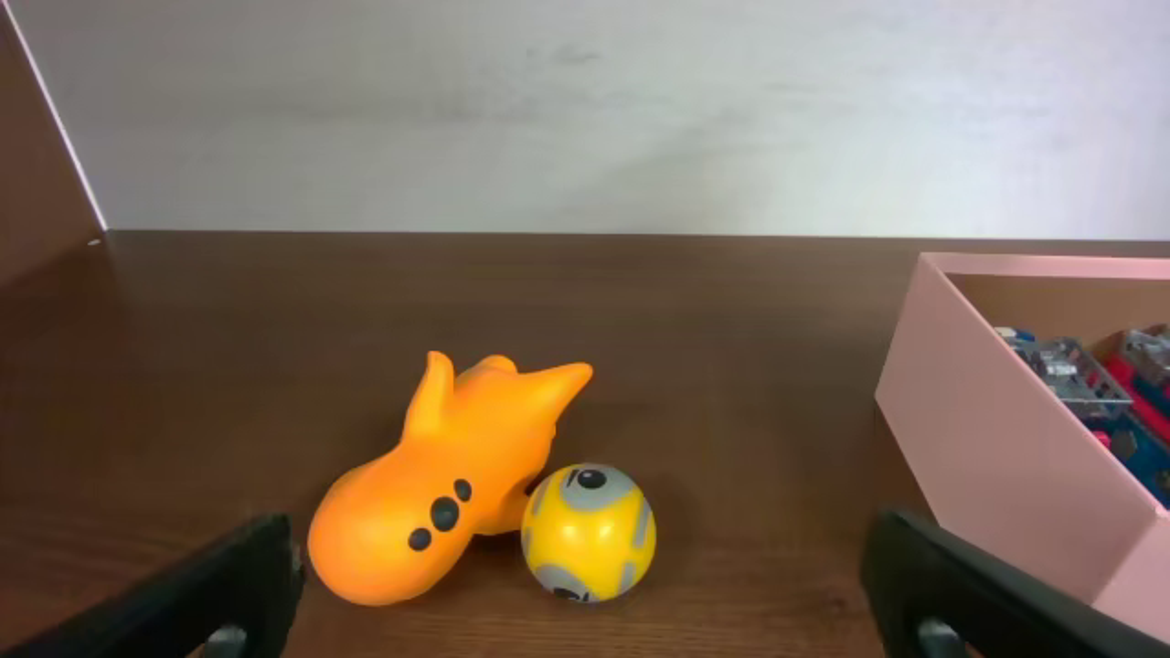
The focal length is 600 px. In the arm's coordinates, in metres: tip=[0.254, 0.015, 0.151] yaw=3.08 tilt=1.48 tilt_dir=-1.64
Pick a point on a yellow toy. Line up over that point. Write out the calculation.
Yellow toy: pixel (587, 529)
Where the gripper would land: below the picture
Offset right in the picture: about 0.002 m
Offset up in the picture: about 0.099 m
Picture right, in the arm's axes = (cos(yaw), sin(yaw)) = (cos(3.08), sin(3.08)) = (-0.998, 0.062)
Picture up, in the arm's axes = (-sin(yaw), cos(yaw)) = (-0.062, -0.998)
Move = offset right * picture right + offset up * picture up = 0.002 * (-0.998, 0.062) + 0.099 * (-0.062, -0.998) = (-0.008, -0.099) m
Target = tip + move = (0.254, 0.015) + (-0.008, -0.099) = (0.246, -0.084) m
Length of the move = sqrt((-0.008)^2 + (-0.099)^2) = 0.099 m
Lined up before the move (within 0.02 m)? 0.099 >= 0.02, so no
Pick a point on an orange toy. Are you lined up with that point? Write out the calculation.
Orange toy: pixel (436, 494)
Where the gripper would land: below the picture
Offset right in the picture: about -0.061 m
Offset up in the picture: about 0.110 m
Picture right, in the arm's axes = (cos(yaw), sin(yaw)) = (cos(3.08), sin(3.08)) = (-0.998, 0.062)
Picture up, in the arm's axes = (-sin(yaw), cos(yaw)) = (-0.062, -0.998)
Move = offset right * picture right + offset up * picture up = -0.061 * (-0.998, 0.062) + 0.110 * (-0.062, -0.998) = (0.054, -0.114) m
Target = tip + move = (0.254, 0.015) + (0.054, -0.114) = (0.308, -0.099) m
Length of the move = sqrt(0.054^2 + (-0.114)^2) = 0.126 m
Lined up (within 0.02 m)? 0.126 >= 0.02, so no
